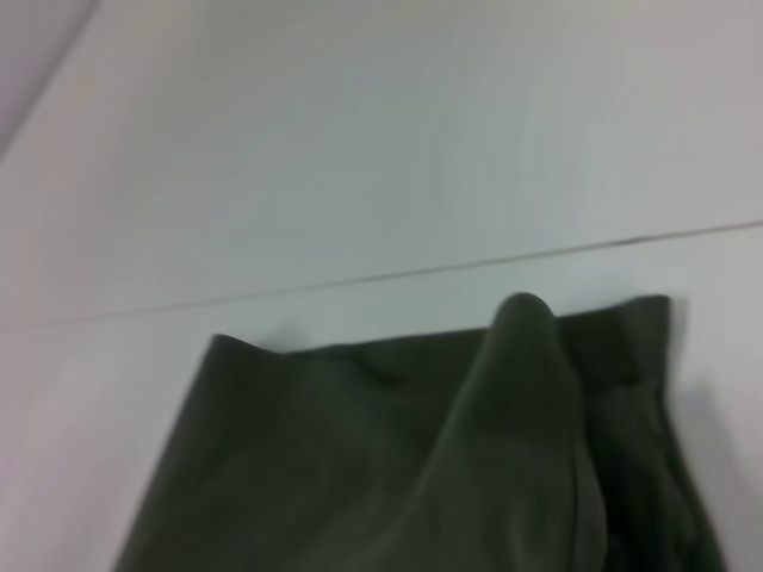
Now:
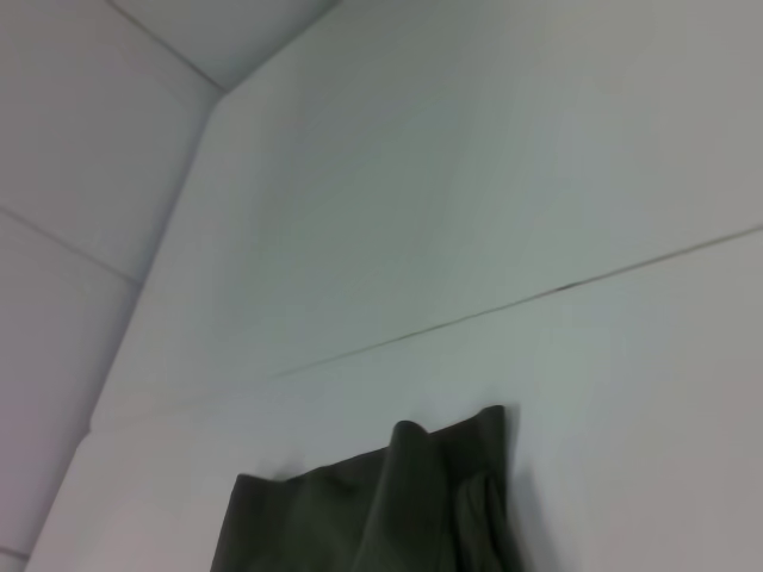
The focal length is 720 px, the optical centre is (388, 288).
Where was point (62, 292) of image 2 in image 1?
out of view
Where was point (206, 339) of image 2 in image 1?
[74, 247]
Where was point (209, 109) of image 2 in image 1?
out of view
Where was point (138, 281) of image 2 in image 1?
out of view
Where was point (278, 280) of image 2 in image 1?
[187, 186]
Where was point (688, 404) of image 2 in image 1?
out of view
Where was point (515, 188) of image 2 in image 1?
[551, 111]
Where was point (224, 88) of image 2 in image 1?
out of view
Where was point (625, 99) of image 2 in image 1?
[717, 19]
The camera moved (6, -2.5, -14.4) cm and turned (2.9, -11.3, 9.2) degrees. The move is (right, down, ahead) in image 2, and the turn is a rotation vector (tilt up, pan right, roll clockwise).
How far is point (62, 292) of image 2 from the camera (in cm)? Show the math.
Same point in image 1: out of view, so can't triangulate
Depth by eye ≈ 94.3 cm
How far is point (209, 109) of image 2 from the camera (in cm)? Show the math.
Same point in image 1: out of view, so can't triangulate
Depth by eye ≈ 117.3 cm
